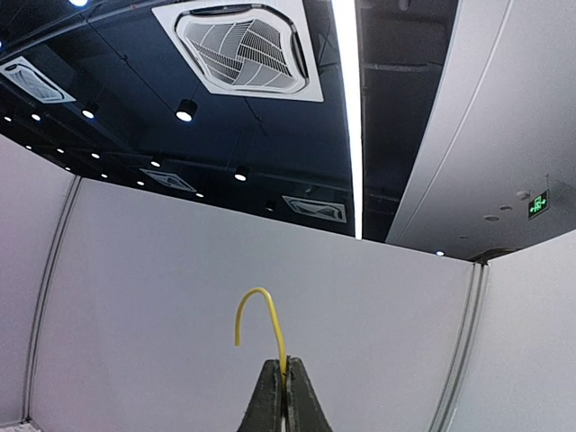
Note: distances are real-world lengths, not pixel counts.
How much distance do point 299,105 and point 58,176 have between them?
2581mm

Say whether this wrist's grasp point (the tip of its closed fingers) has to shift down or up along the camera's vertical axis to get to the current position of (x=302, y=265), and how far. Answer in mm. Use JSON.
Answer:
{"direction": "down", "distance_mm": 64}

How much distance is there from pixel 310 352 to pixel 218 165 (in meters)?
3.93

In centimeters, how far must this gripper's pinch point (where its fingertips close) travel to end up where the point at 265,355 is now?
60.5

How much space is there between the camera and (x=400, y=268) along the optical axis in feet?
2.05

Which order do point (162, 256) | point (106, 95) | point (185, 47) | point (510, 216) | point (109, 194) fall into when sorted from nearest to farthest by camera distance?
point (162, 256) < point (109, 194) < point (185, 47) < point (510, 216) < point (106, 95)

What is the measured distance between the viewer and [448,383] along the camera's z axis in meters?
0.51

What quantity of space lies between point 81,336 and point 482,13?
1939mm

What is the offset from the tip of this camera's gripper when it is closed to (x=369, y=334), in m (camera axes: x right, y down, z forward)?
(0.185, 0.201, 0.506)

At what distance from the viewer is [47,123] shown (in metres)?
3.94

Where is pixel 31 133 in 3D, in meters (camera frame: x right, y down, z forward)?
(-4.515, -1.444, 4.224)

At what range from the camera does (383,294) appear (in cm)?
61.7

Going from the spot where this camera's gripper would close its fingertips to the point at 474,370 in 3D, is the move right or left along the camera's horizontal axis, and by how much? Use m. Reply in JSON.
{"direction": "right", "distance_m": 0.372}

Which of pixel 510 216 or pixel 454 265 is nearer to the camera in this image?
pixel 454 265

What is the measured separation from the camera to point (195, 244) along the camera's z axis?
758 mm

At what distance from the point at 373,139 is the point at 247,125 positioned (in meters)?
1.56

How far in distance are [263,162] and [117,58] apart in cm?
231.4

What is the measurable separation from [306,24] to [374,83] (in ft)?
2.92

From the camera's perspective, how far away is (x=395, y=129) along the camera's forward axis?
255.1 cm

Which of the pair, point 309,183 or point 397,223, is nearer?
point 397,223

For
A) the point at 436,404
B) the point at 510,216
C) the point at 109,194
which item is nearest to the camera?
the point at 436,404

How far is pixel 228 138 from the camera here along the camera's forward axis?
4.04 m

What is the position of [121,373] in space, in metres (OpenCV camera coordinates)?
(-0.440, 0.439, 0.701)

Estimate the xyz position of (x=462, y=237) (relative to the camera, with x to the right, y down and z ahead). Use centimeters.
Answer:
(218.1, 28.4, 329.3)

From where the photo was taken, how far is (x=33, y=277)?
810 millimetres

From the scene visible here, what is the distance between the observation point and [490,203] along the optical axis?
2.37 meters

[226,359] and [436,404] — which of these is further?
[226,359]
